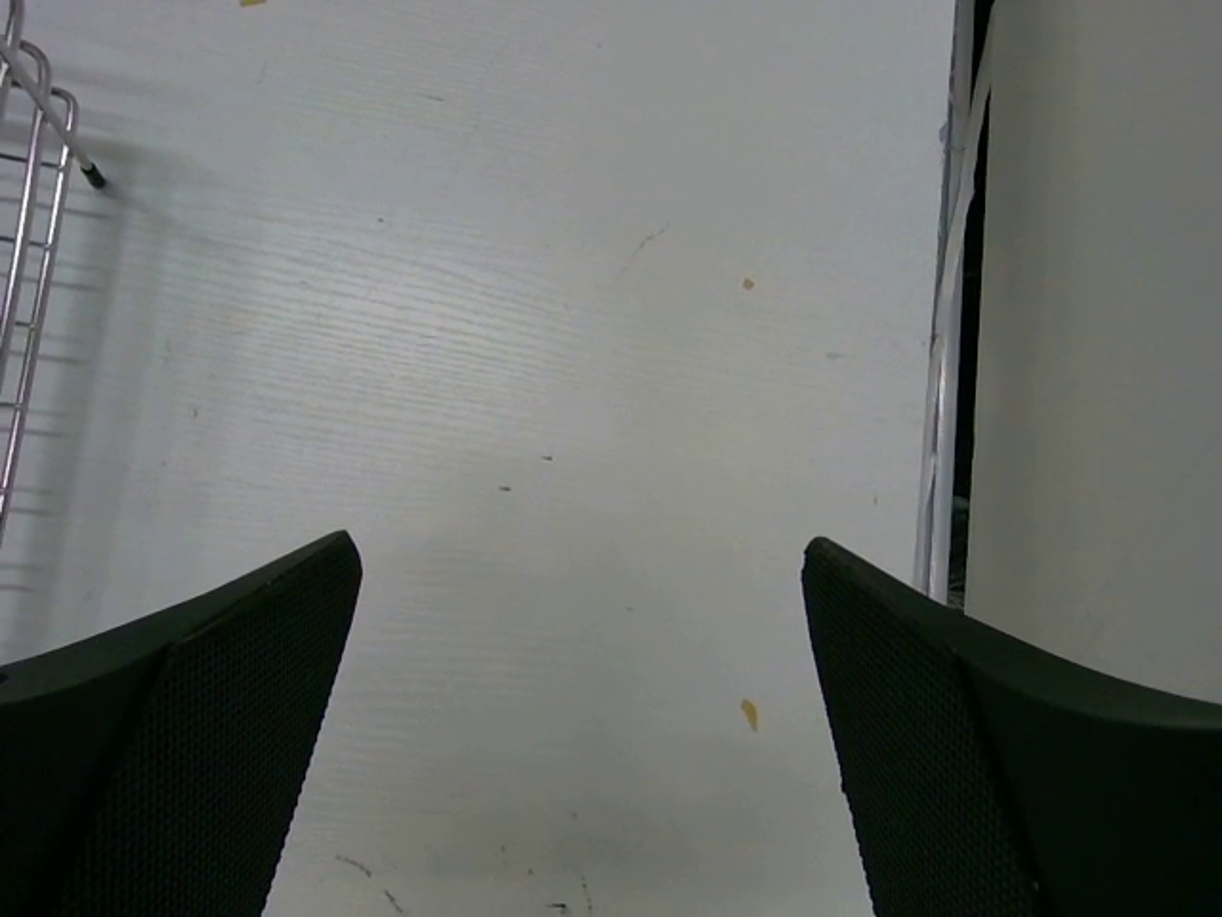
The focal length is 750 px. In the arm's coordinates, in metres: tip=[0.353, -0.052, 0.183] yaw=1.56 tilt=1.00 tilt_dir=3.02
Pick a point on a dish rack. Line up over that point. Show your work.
Dish rack: at (41, 148)
Spot straight below the gripper: (530, 551)
Offset right in the picture ≈ -0.189 m
Offset up in the picture ≈ 0.150 m
Picture right, in the arm's axes = (cos(yaw), sin(yaw)) = (cos(1.56), sin(1.56)) = (0.011, 1.000)
Picture up, in the arm's axes = (-sin(yaw), cos(yaw)) = (-1.000, 0.011)
Move = offset right · picture right + offset up · picture up = -0.189 · (0.011, 1.000) + 0.150 · (-1.000, 0.011) = (-0.152, -0.187) m
Goal = tip + move = (0.353, -0.052) + (-0.152, -0.187) = (0.201, -0.239) m
Length of the move = √((-0.152)² + (-0.187)²) = 0.241 m
Lined up before moving (within 0.02 m)? 0.241 ≥ 0.02, so no
